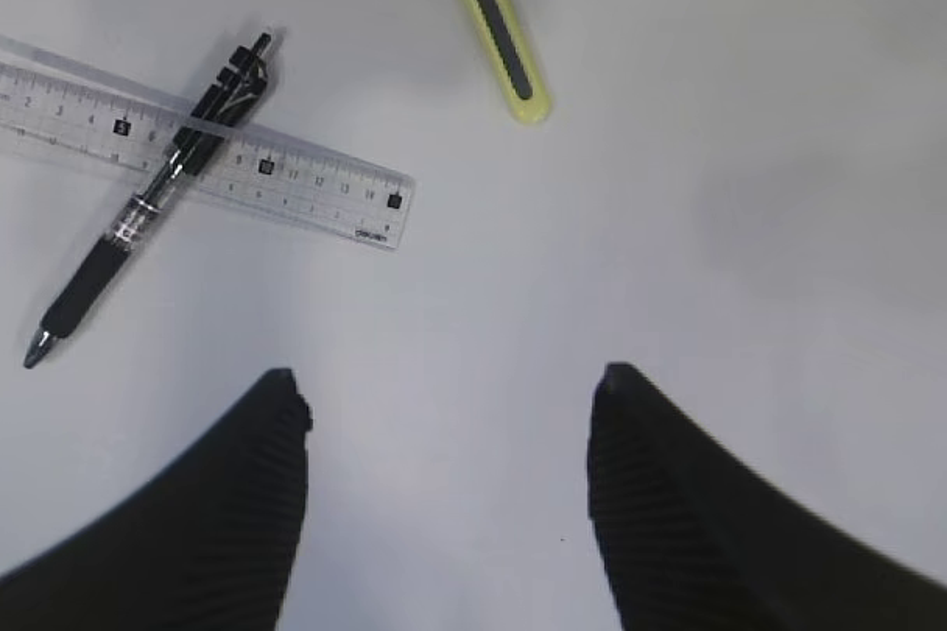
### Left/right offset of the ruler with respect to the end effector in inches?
5.5 left

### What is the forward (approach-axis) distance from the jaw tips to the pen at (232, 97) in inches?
6.9

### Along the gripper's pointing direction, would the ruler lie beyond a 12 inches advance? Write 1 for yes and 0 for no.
0

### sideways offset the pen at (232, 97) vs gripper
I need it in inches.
2.9 left

